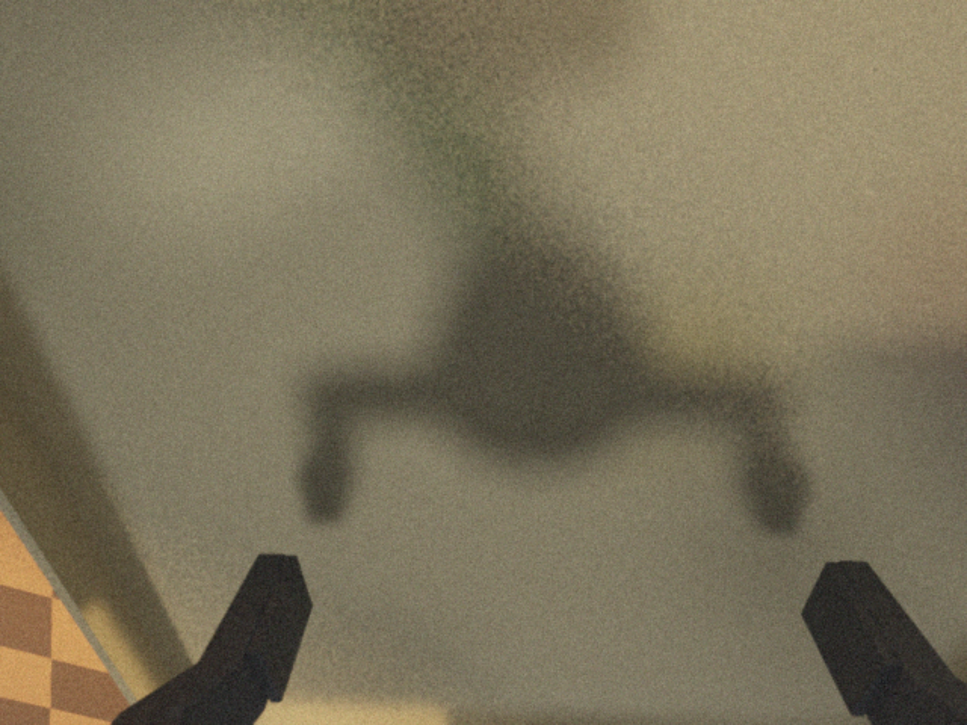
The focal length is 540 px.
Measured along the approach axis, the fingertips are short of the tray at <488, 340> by 1 cm.
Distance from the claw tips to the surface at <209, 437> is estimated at 8 cm.
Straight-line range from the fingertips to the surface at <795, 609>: 6 cm.
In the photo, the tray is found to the left of the gripper.
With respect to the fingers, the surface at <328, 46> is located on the left.
